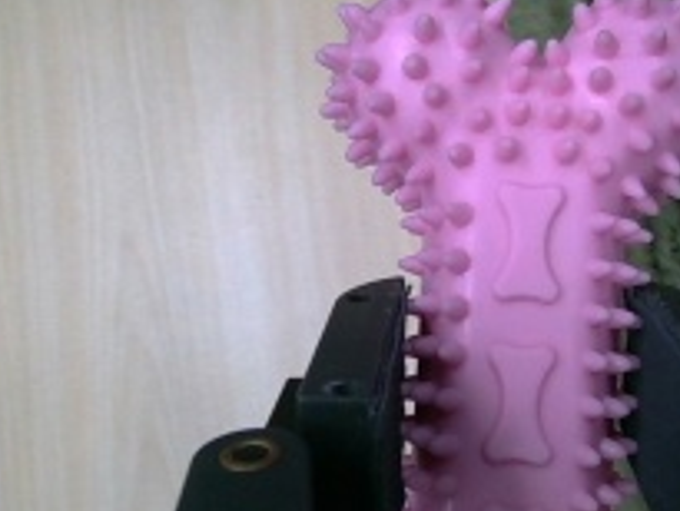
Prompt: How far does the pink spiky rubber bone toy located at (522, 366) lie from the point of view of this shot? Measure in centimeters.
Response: about 7.5cm

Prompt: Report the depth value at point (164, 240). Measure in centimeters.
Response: about 31.6cm

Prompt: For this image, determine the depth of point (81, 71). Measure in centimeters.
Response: about 34.5cm

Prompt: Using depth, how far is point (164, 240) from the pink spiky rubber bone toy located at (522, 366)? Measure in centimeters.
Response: about 25.8cm

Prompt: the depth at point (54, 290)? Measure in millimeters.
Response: about 323mm

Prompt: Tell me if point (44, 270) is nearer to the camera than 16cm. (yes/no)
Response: no

